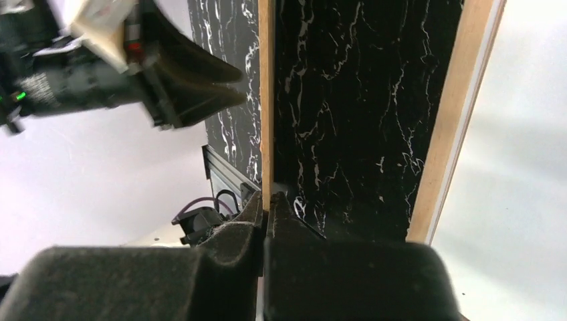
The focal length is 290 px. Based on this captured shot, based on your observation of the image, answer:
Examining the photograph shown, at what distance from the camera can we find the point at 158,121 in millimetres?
296

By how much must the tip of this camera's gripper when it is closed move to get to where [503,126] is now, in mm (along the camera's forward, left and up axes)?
(26, -142, 40)

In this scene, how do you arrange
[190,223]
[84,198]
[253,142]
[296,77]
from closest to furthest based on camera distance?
[296,77] → [190,223] → [253,142] → [84,198]

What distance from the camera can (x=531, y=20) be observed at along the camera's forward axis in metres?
0.15

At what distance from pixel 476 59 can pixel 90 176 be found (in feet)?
2.26

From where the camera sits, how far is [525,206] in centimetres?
17.5

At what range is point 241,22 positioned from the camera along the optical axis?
417mm

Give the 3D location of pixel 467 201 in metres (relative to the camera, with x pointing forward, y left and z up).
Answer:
(0.204, -0.130, -0.027)

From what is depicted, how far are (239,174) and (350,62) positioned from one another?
367 mm

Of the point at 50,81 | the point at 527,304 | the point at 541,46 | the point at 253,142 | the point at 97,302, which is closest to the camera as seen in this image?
the point at 97,302

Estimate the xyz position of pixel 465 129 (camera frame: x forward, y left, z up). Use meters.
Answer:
(0.192, -0.122, 0.023)

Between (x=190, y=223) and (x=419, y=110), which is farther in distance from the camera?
(x=190, y=223)

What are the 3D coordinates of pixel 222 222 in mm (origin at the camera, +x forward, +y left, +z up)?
(452, 95, -92)

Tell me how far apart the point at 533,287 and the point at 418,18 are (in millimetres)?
194

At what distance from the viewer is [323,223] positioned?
37.2 centimetres

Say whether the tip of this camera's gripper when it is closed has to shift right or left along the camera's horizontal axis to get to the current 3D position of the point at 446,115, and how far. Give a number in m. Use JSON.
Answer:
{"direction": "right", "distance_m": 0.115}

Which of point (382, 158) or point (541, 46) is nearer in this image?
point (541, 46)

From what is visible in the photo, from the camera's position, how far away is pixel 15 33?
229mm

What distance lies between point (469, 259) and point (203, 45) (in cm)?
54.8

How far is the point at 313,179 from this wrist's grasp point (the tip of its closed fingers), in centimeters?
22.2

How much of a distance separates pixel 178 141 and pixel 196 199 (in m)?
0.17

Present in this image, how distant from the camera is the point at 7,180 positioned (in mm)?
537

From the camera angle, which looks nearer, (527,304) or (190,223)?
(527,304)

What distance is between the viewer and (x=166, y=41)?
27.8 cm

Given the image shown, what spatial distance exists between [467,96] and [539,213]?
0.08m

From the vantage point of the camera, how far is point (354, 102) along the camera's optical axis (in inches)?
10.86

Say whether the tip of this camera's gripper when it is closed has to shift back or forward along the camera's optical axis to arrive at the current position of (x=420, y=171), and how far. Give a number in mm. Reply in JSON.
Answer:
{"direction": "forward", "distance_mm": 85}
